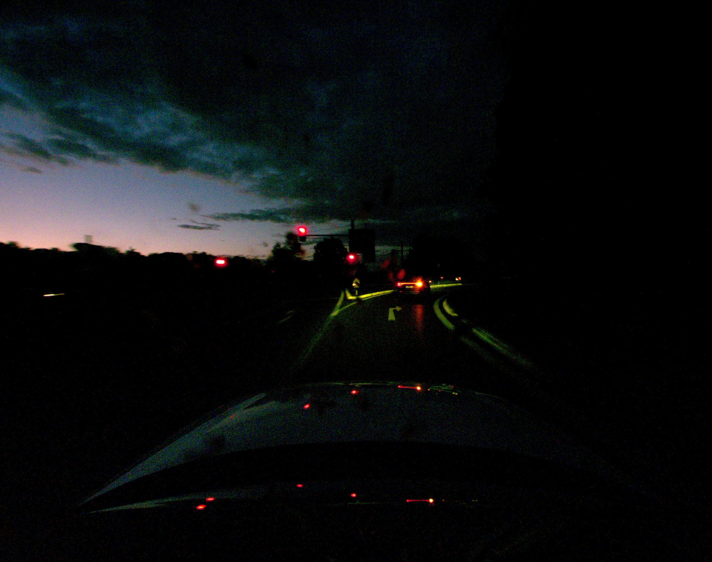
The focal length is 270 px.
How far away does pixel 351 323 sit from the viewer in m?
9.10

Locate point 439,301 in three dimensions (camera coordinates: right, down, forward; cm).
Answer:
(478, 137, 1630)

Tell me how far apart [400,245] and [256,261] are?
33.6 m

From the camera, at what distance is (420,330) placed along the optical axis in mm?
7858

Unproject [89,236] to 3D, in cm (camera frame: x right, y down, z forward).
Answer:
(-3000, -468, 2945)

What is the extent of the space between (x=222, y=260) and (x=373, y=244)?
1848 inches

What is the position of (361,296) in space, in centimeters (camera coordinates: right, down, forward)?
(4, 129, 2001)

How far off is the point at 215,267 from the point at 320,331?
57.4m

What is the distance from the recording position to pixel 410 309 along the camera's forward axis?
42.2ft

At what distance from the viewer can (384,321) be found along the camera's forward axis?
9.59 metres

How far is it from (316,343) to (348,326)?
217 cm

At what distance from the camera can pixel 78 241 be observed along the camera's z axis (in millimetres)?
27944

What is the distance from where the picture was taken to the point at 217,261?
58.5 meters

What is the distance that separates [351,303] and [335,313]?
13.9ft

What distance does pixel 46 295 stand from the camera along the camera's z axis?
1190 inches

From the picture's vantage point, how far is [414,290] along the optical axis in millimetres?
17142

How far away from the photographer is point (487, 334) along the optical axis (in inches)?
262
